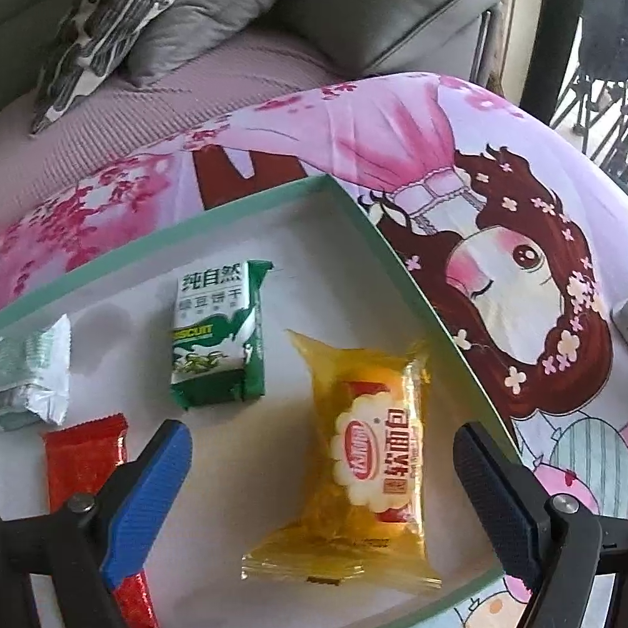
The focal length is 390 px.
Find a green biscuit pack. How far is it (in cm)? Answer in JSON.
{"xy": [218, 340], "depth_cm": 17.5}
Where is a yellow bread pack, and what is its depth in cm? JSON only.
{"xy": [380, 453], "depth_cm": 12.5}
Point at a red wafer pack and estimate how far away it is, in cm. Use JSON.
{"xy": [87, 453], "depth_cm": 16.1}
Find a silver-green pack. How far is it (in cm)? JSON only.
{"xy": [26, 371], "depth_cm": 17.2}
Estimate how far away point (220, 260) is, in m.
0.236
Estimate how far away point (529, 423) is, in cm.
16.9
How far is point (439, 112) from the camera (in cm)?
31.2
